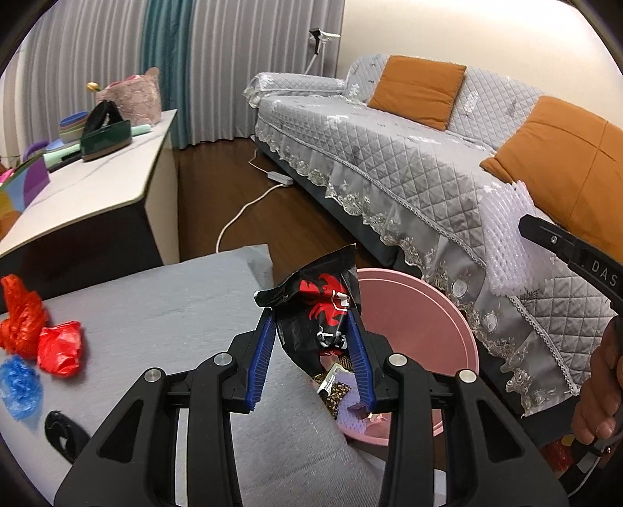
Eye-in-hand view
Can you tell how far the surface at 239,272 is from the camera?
It's about 10.8 inches away.
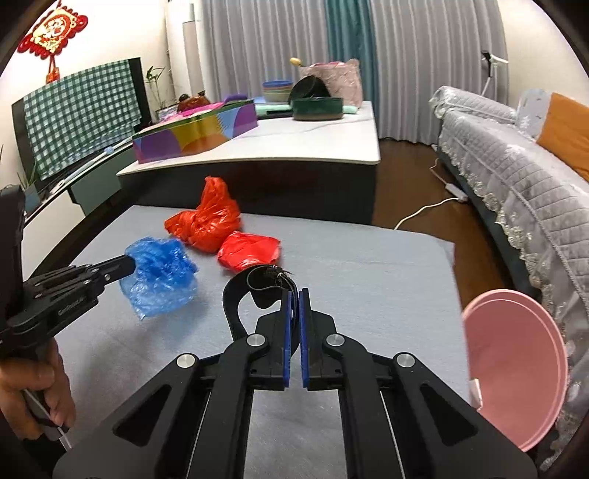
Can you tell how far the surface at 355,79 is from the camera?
It's about 25.3 inches away.
